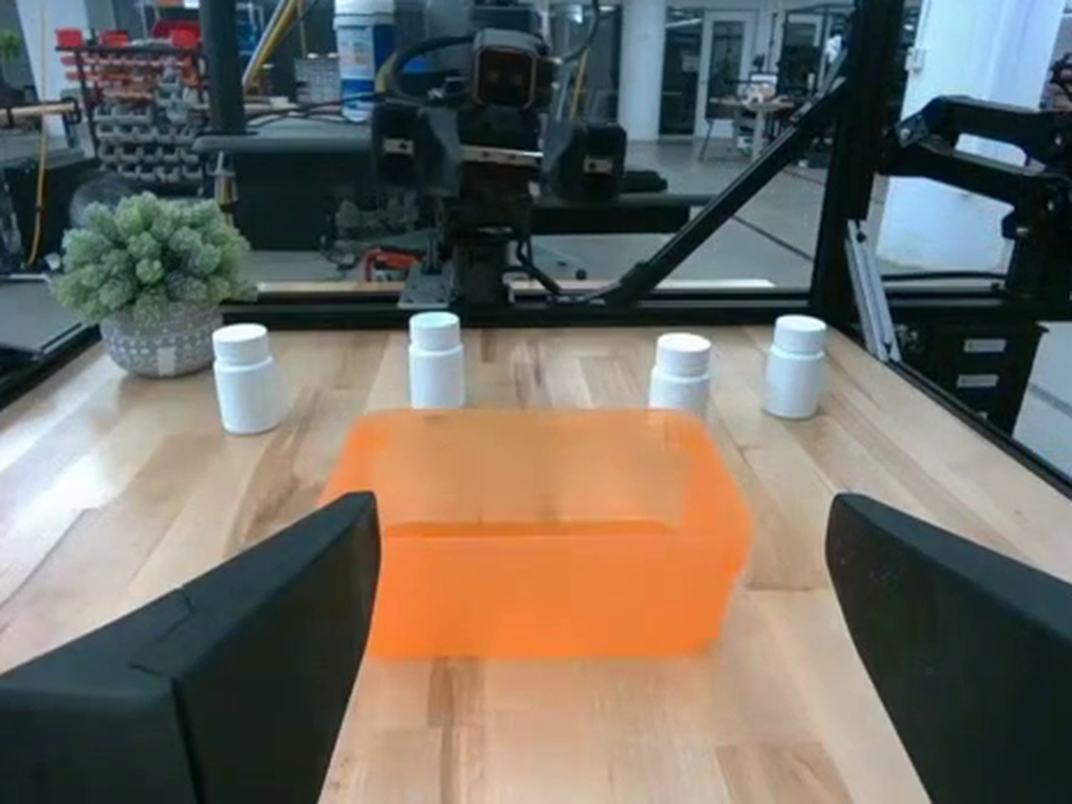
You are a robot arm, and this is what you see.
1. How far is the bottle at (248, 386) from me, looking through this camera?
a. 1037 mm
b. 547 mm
b. 547 mm
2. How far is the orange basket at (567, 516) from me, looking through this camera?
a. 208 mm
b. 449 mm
b. 449 mm
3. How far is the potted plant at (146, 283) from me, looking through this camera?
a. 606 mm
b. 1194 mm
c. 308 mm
a. 606 mm
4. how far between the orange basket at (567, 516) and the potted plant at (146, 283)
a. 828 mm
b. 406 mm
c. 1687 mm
b. 406 mm
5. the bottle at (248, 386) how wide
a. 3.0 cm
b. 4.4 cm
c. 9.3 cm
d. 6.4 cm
b. 4.4 cm
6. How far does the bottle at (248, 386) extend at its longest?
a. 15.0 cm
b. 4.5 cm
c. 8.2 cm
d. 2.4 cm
c. 8.2 cm
